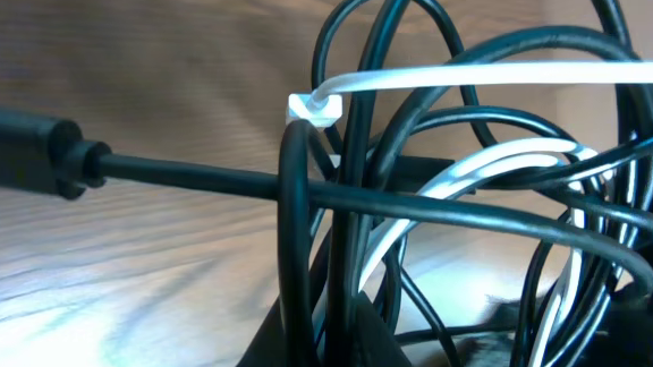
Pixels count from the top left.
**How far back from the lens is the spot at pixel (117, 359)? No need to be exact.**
roughly 0.22 m

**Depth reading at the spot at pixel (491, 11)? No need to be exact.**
roughly 0.55 m

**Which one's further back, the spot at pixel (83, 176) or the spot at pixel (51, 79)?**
the spot at pixel (51, 79)

